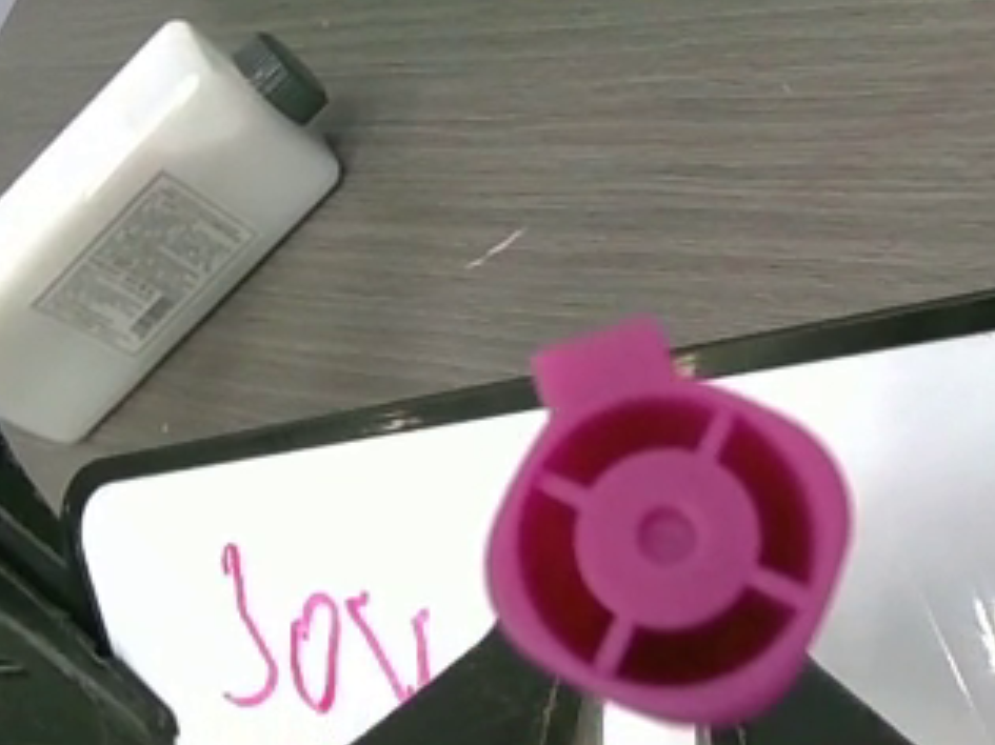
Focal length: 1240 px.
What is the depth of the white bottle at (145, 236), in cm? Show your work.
Real size ≈ 8.1 cm
Edges: (51, 142), (214, 305)
Size in pixels = √((214 - 51)² + (305 - 142)²) = 231 px
Distance from the camera = focal length · real size / size in pixels = 1240 · 8.1 / 231 = 43.5 cm
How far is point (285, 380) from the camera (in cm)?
45.3
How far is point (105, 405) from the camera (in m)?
0.490
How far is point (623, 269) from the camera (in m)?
0.393
